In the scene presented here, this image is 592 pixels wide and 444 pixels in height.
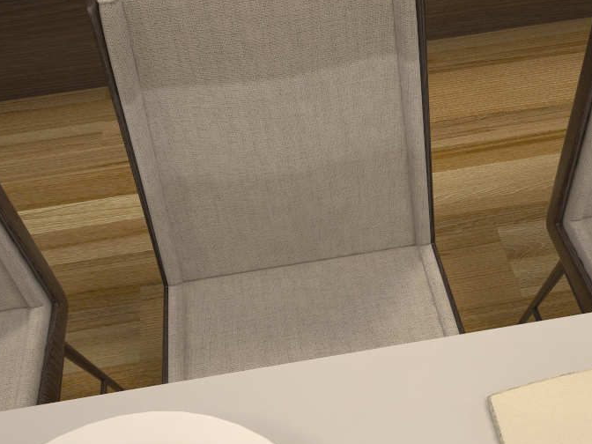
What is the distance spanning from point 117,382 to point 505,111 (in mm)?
1150

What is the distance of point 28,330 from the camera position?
1098 mm

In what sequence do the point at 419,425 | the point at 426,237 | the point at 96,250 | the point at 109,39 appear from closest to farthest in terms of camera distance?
the point at 419,425 < the point at 109,39 < the point at 426,237 < the point at 96,250

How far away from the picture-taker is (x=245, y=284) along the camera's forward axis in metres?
1.13

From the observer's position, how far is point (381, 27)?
0.90 metres

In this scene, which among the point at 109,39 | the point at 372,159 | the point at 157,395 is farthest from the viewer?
the point at 372,159

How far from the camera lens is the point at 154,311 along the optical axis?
1.68 metres

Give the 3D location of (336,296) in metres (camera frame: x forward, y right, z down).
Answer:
(1.09, 0.06, 0.10)

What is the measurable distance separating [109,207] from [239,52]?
1.09m

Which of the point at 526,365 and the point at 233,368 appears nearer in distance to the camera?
the point at 526,365

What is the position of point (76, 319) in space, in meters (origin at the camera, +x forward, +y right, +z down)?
(1.69, -0.46, 0.21)

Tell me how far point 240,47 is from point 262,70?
39 mm

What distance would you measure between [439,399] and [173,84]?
1.60 feet

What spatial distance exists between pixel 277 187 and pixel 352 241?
0.17 meters

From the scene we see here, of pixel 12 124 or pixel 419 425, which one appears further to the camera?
pixel 12 124

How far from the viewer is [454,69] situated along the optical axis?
83.1 inches

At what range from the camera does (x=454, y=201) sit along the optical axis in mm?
1797

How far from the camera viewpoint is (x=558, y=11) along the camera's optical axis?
7.15 feet

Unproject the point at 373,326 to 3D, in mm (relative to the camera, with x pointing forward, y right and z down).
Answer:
(1047, 105, 140)

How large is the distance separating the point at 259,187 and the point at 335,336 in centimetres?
22

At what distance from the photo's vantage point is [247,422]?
0.65m

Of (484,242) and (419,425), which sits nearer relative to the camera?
(419,425)

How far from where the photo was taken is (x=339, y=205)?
1063 millimetres
